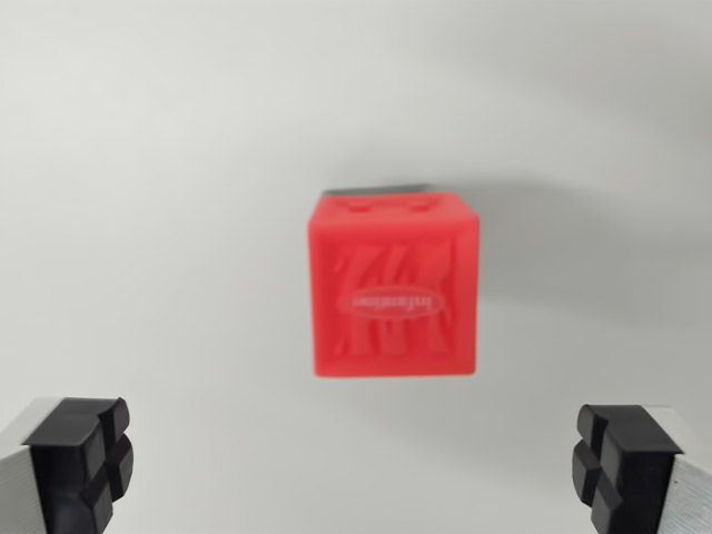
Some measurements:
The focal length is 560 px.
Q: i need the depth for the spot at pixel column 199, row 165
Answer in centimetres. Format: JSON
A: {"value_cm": 27.7}
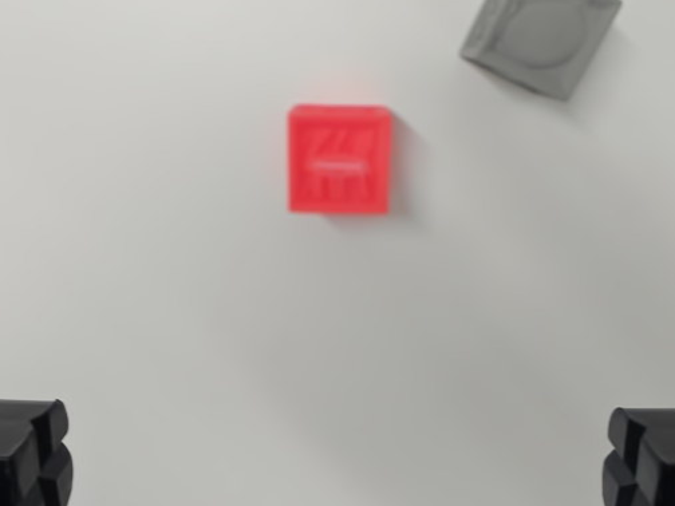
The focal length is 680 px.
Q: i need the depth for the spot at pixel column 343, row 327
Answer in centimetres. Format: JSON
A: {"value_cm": 43.6}
